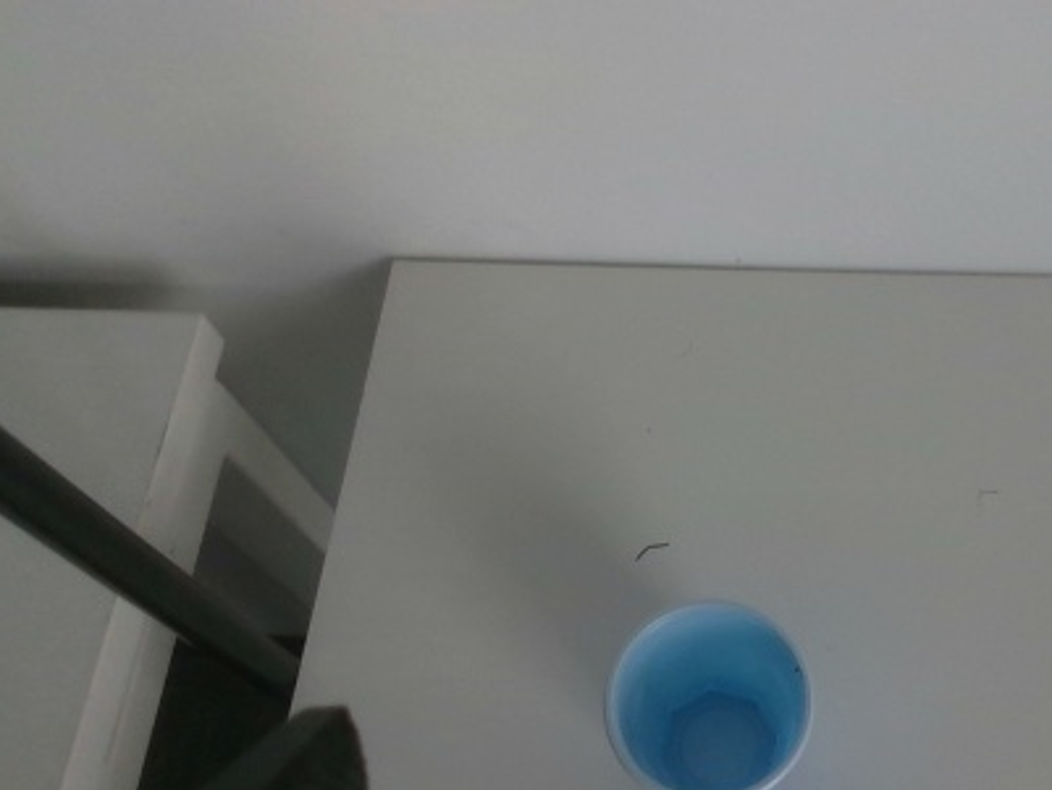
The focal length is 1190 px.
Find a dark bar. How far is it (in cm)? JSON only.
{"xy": [45, 513], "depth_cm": 34.3}
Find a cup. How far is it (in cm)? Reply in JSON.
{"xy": [709, 707], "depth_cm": 48.6}
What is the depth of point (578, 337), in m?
0.57
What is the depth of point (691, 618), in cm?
42.7
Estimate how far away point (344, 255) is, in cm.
60.2
